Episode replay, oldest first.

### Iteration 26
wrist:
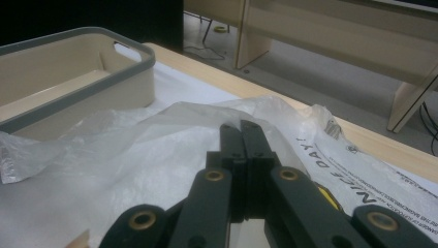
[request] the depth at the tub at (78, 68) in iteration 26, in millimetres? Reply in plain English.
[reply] About 438 mm from the camera.
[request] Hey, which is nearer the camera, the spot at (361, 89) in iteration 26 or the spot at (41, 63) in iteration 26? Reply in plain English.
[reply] The spot at (41, 63) in iteration 26 is in front.

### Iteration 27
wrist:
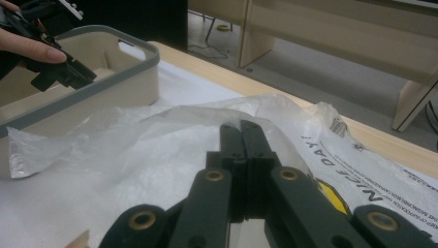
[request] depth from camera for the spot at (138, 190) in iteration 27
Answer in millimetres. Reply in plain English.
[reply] 270 mm or so.
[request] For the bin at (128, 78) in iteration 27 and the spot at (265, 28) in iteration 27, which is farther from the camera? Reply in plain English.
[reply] The spot at (265, 28) in iteration 27, by depth.

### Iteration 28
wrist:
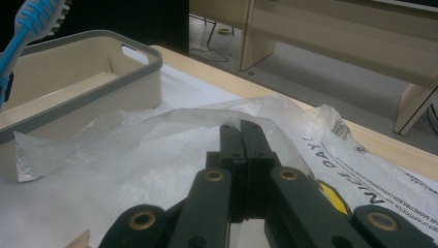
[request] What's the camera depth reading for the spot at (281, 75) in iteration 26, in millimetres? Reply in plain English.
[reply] The depth is 1908 mm.
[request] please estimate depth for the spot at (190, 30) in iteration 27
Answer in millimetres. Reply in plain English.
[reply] Somewhere near 2434 mm.
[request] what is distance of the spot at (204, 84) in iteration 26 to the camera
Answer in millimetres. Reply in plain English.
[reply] 467 mm or so.
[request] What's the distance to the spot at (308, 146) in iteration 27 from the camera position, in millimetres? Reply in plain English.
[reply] 309 mm.
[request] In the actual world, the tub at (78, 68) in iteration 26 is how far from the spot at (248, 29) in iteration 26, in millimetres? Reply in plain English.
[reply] Estimated: 1482 mm.
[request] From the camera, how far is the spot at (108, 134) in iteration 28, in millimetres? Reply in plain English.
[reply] It's roughly 293 mm from the lens.
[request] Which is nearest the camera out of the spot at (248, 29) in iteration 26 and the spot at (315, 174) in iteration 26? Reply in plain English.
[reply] Looks like the spot at (315, 174) in iteration 26.
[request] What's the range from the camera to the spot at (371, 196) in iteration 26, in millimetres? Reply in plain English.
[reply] It's roughly 252 mm from the lens.
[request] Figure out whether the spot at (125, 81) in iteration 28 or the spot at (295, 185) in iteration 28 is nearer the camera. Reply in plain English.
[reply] The closer one is the spot at (295, 185) in iteration 28.
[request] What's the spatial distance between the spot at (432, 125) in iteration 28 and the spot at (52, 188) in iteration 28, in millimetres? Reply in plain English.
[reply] roughly 2057 mm
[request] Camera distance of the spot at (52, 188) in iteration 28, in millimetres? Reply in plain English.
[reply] 272 mm or so.
